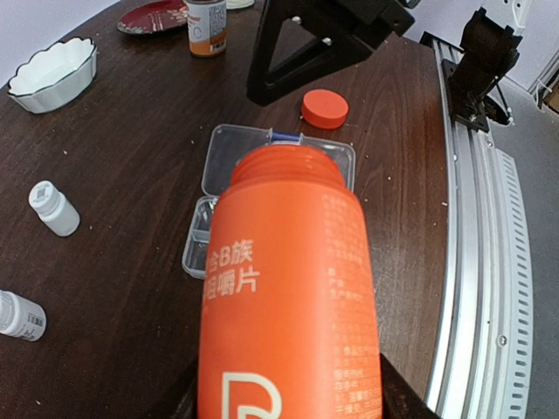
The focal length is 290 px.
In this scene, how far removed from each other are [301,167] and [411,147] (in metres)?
0.282

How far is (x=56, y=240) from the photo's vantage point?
0.692 feet

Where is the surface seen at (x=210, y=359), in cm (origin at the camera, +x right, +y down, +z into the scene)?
(-1.8, 3.3, 6.2)

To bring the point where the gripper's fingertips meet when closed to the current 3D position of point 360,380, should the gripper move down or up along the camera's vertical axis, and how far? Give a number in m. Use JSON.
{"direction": "up", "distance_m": 0.017}

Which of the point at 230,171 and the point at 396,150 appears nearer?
the point at 230,171

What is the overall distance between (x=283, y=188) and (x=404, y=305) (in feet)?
0.647

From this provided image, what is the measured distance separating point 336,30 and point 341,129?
186mm

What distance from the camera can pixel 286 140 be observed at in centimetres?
25.1

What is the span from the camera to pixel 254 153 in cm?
9.6

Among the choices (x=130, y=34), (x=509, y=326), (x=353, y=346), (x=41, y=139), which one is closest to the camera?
(x=353, y=346)

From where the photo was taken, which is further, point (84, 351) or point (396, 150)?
point (396, 150)

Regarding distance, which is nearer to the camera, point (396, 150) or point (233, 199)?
point (233, 199)

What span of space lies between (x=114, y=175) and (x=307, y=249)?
0.256m

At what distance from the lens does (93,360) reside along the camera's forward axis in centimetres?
17.2

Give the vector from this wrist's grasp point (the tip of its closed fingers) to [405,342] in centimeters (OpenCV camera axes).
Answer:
(9.4, 4.7, 11.7)

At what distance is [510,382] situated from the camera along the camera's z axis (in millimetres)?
193

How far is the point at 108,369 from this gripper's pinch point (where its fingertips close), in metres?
0.166

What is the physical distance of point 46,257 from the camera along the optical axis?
0.661 feet

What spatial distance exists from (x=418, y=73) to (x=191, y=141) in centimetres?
38.1

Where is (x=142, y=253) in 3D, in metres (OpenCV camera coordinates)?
(-0.118, 0.029, 0.220)

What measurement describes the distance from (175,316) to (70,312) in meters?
0.094

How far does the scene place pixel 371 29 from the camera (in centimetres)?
13.2

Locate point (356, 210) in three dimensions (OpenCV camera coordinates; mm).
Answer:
(20, -2, 84)

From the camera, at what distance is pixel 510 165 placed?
337 millimetres

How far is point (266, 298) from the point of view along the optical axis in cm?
6.2

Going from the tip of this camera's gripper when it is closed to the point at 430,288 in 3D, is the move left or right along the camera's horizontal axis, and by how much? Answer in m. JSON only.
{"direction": "right", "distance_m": 0.126}

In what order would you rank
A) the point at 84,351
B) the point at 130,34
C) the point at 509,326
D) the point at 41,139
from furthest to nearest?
the point at 130,34, the point at 41,139, the point at 509,326, the point at 84,351
